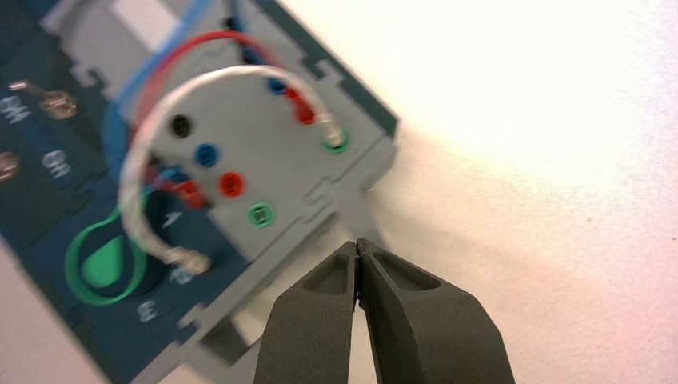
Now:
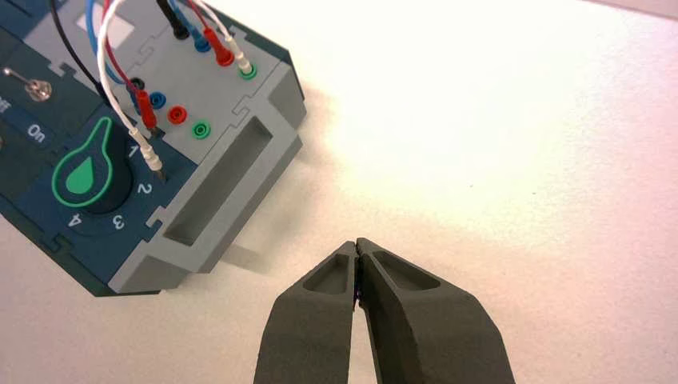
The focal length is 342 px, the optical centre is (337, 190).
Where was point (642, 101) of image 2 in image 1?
out of view
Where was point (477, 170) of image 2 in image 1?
[599, 199]
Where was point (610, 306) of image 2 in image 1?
out of view
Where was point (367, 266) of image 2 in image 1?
on the gripper
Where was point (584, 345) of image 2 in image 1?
out of view
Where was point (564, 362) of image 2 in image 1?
out of view
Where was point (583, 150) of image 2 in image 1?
out of view
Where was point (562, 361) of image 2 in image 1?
out of view
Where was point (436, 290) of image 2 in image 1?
on the gripper
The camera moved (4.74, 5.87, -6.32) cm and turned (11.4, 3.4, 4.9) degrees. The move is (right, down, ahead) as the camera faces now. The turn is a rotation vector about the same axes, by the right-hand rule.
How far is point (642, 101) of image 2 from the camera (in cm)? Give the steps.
In image 1: out of view, so can't triangulate
Depth ≈ 31.9 cm
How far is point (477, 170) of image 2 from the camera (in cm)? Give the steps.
In image 1: (599, 199)
Lens distortion: small
Corrected for the turn = (599, 199) rotated by (-11.4, -3.4, -4.9) degrees = (575, 245)
Shift in x = 575 - 477 = 98 px
Pixels from centre = 575 - 337 = 238 px
Depth = (focal length * move right - pixels from centre * move ahead) / shift = (342 * 4.74 - 238 * (-6.32)) / 98 = (1621.08 - (-1504.16)) / 98 = 3125.24 / 98 = 31.9 cm
